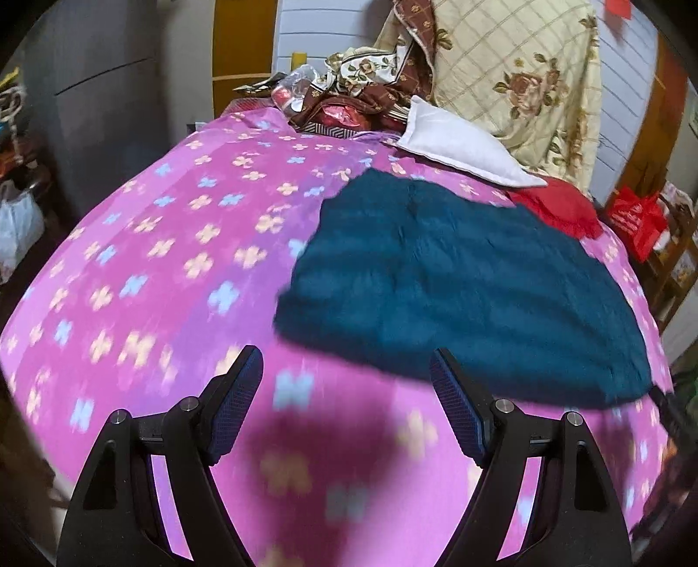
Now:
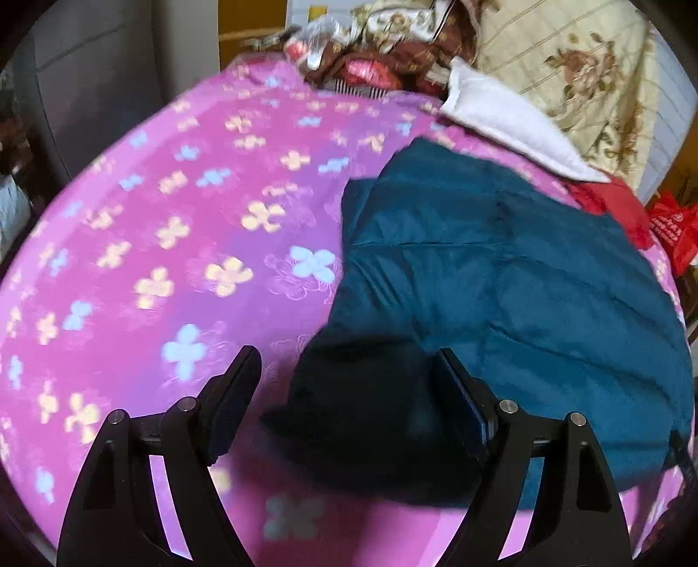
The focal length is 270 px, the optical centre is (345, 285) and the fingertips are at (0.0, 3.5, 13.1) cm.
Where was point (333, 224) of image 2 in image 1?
[315, 227]
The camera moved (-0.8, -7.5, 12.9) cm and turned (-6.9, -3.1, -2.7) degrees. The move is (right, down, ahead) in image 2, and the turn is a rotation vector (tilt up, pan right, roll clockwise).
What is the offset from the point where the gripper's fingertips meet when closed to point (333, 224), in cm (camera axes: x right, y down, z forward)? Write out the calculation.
Same point in image 1: (315, 227)
Lens distortion: small
With the camera's turn undone = (315, 227) rotated by (6.9, 3.1, 2.7) degrees = (333, 191)
Parallax in y = 191 - 224 = -33 px
Pixels from centre = 191 - 285 = -94 px
Depth = (focal length * move down - pixels from centre * move ahead) / parallax = (270 * (-7.5) - (-94) * 12.9) / (-33) = (-2025 - (-1212.6)) / (-33) = -812.4 / (-33) = 24.6 cm
Right of the camera = (x - centre x) * depth / focal length = (333 - 345) * 24.6 / 270 = -1.1 cm
Down from the camera = (y - centre y) * depth / focal length = (224 - 285) * 24.6 / 270 = -5.6 cm
Offset = (right, down, depth) - fingertips = (-1.1, -5.6, 24.6) - (0.0, 3.5, 13.1) = (-1.1, -9.1, 11.5) cm
Between the fingers? no
